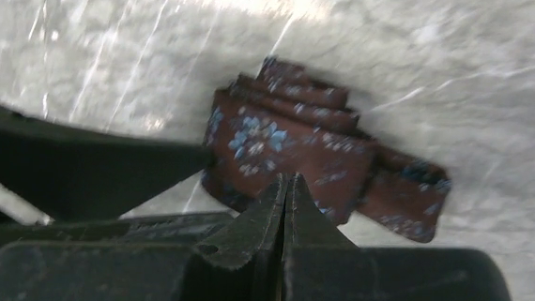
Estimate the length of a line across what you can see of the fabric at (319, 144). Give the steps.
True span ≈ 12.3 cm
Edge pixels: (208, 126), (434, 164)
Apparent span = √((434 − 208)² + (164 − 126)²) = 229 px
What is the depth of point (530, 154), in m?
0.199
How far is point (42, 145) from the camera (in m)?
0.148
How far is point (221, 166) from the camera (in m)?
0.187
